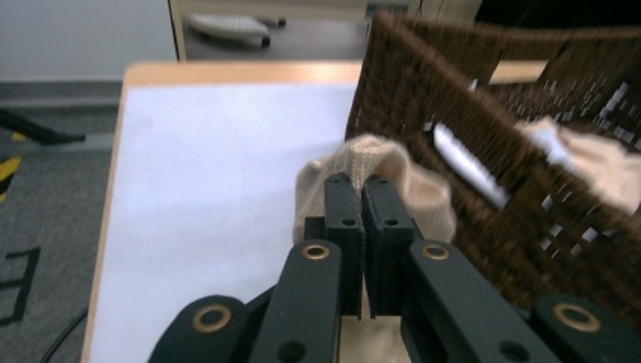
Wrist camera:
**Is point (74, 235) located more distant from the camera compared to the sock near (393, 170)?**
yes

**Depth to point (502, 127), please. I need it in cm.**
Approximately 16.1 centimetres.

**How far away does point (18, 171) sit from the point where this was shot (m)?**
Its depth is about 1.028 metres.

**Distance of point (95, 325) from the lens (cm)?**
Around 17.9 centimetres.

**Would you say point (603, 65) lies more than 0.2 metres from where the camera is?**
yes

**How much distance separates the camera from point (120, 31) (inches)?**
It's roughly 47.3 inches from the lens.

